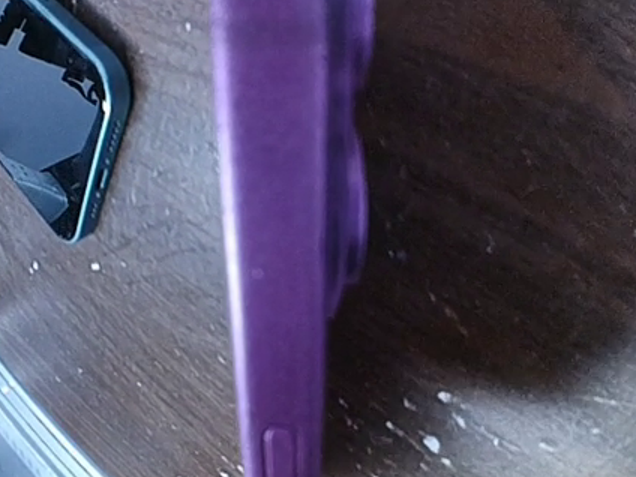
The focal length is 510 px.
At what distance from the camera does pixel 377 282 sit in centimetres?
10.4

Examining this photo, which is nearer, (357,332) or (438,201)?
(438,201)

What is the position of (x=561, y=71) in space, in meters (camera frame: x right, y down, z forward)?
(0.039, -0.026, 0.071)

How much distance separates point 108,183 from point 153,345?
5.6cm

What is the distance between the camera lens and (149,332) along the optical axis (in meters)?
0.16

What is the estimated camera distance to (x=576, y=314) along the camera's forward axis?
8.4cm

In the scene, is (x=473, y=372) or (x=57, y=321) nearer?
(x=473, y=372)

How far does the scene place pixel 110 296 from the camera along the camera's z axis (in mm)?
163

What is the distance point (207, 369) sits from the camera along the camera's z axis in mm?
148

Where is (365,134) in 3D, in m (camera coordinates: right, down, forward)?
(0.009, -0.019, 0.093)

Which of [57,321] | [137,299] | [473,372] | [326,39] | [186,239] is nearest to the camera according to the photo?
[326,39]

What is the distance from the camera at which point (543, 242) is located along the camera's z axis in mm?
83

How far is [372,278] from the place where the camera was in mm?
104

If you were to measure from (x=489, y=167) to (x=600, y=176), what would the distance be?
19 mm

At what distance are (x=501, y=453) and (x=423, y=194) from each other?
62 millimetres

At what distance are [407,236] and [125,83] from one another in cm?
7.9

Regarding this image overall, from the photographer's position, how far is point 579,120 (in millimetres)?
73

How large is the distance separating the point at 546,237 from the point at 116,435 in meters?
0.20

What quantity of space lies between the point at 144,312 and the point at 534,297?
0.386ft

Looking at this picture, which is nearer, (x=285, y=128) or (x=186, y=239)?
(x=285, y=128)

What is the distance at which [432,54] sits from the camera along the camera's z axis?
81 millimetres

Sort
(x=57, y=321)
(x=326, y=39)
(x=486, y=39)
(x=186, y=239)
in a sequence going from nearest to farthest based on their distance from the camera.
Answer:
(x=326, y=39), (x=486, y=39), (x=186, y=239), (x=57, y=321)

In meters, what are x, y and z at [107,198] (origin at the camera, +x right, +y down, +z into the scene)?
(-0.063, -0.012, 0.144)
